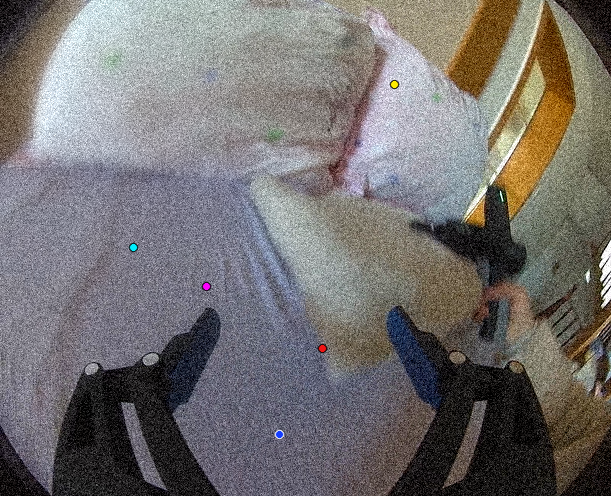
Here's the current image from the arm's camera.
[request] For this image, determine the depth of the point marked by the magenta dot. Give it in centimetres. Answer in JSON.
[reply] {"result_cm": 18.3}
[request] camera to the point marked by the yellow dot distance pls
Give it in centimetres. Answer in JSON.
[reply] {"result_cm": 33.2}
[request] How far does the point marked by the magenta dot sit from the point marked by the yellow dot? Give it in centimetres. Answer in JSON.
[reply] {"result_cm": 43.9}
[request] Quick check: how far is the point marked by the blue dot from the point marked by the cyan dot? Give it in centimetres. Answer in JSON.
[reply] {"result_cm": 19.4}
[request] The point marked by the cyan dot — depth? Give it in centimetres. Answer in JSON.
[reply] {"result_cm": 17.2}
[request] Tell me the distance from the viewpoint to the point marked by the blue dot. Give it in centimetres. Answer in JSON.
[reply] {"result_cm": 11.9}
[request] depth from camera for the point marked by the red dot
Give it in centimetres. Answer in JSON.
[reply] {"result_cm": 18.4}
